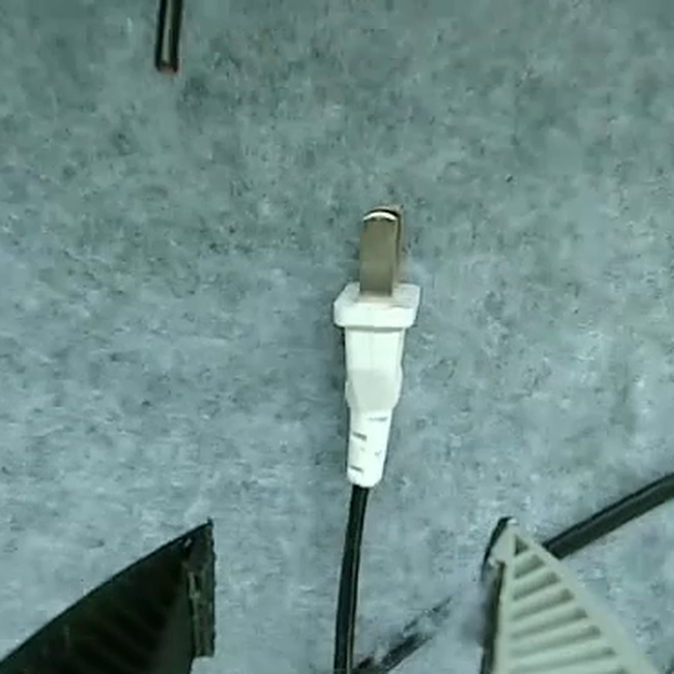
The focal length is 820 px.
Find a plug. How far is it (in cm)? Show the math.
Location: (376, 307)
Edges: (348, 441), (395, 211)
Apparent size = sqrt((395 - 348)^2 + (441 - 211)^2) = 235 px
Real size: about 4.6 cm
Depth = focal length * real size / apparent size = 820 * 4.6 / 235 = 16.1 cm
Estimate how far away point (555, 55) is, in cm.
15.2
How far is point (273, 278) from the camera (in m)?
0.163
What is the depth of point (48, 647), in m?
0.100
